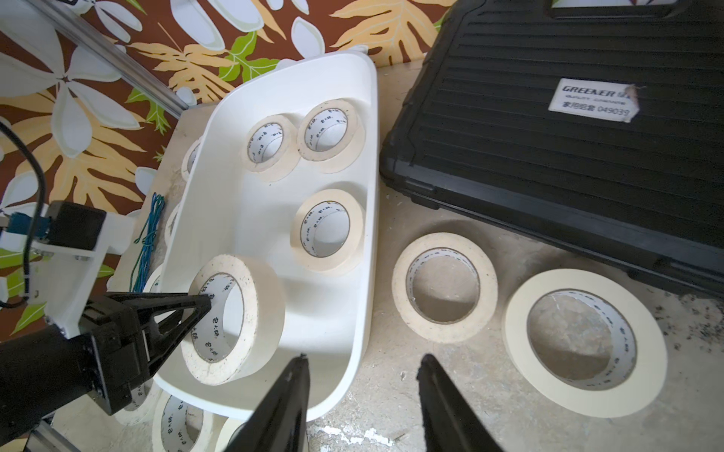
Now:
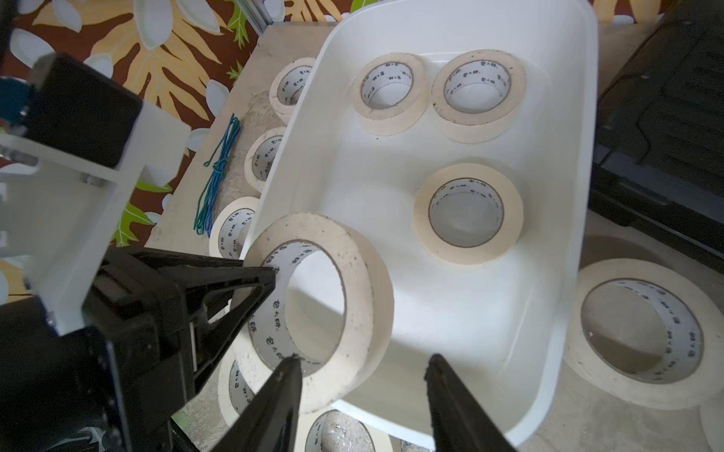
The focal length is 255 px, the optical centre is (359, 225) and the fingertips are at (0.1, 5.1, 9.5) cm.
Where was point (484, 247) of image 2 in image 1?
[339, 252]
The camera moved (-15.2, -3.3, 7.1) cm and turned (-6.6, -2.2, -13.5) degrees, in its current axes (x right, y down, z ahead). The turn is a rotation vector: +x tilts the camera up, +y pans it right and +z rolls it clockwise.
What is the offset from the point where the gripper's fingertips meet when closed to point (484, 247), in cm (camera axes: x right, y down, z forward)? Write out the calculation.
Match in image 1: (339, 252)
Lens distortion: small
With the camera's turn undone = (339, 252) rotated by (6.6, 2.2, 13.5) degrees = (347, 219)
Disparity in x = 347 − 484 = -137 px
Pixels from centre = 347 − 359 = -12 px
Depth = (focal length × move right − pixels from centre × move ahead) / disparity = (255 × (-15.2) − (-12) × 7.1) / (-137) = (-3876 − (-85.2)) / (-137) = -3790.8 / (-137) = 27.7 cm
Right of the camera ≈ 13.6 cm
Down from the camera ≈ 2.2 cm
Offset = (right, down, depth) − fingertips = (13.6, 2.2, 27.7) − (0.1, 5.1, 9.5) = (13.5, -2.9, 18.2) cm
Is that point where the fingertips would close? no
